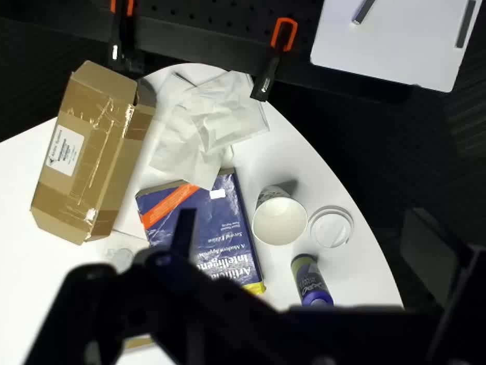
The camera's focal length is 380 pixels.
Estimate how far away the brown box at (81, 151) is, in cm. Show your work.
Physical size ≈ 14.2 cm
Edge pixels: (51, 141), (132, 170)
Size in the image = √((132 - 51)² + (170 - 141)²) = 86 px
Depth = focal length · physical size / size in the image = 380 · 14.2 / 86 = 62.7 cm
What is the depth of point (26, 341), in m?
0.79
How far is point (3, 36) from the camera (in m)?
1.35
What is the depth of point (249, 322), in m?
0.08
